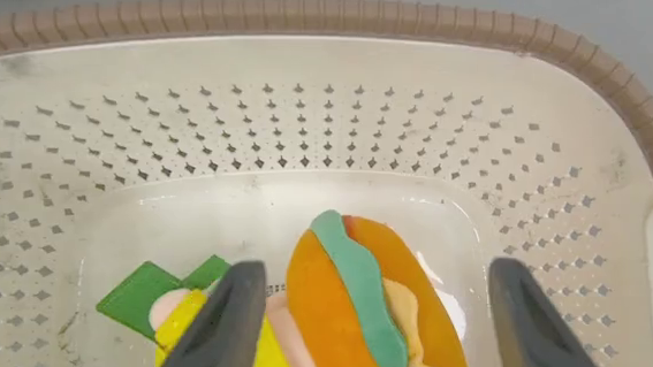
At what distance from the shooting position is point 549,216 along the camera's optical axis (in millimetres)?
269

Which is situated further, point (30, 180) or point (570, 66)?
point (30, 180)

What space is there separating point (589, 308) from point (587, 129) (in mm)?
83

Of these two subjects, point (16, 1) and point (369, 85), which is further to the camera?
point (16, 1)

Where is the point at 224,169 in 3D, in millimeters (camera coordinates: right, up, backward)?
(-59, 7, -333)

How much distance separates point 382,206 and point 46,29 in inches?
7.79

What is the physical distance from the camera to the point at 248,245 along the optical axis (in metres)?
0.34

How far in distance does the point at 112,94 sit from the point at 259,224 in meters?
0.13

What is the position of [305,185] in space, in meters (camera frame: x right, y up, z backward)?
(-0.013, -0.002, -0.344)

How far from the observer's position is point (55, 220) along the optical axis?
0.31 meters

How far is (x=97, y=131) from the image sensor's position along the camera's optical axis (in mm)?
274

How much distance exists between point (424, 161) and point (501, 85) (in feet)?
0.30

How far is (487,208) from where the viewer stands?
0.32m

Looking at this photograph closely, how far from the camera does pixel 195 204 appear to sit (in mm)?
349

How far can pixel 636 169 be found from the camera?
204 mm

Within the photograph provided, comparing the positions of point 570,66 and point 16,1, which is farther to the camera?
point 16,1

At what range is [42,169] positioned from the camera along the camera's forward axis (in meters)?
0.28
